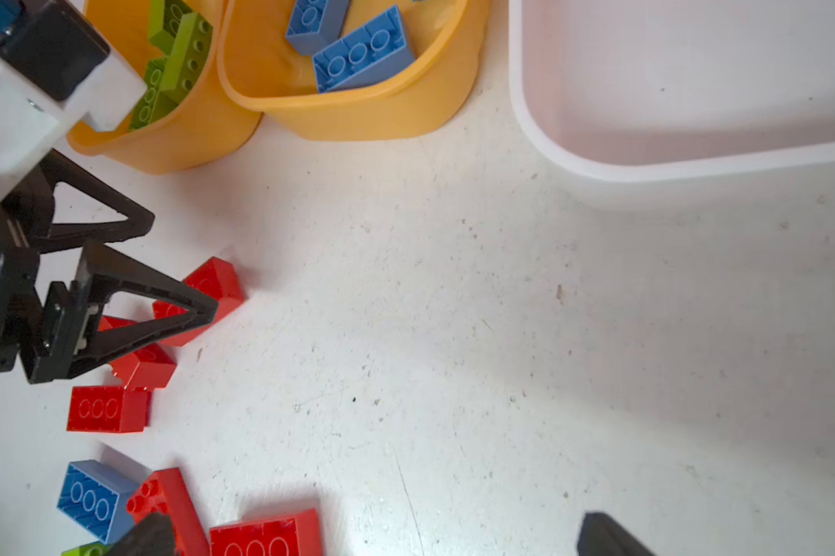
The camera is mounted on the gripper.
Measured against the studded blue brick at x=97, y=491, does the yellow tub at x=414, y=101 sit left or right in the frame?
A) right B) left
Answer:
A
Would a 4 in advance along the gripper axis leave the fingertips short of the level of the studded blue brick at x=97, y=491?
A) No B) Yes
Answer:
B
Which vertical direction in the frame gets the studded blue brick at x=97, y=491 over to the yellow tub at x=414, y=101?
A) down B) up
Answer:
B
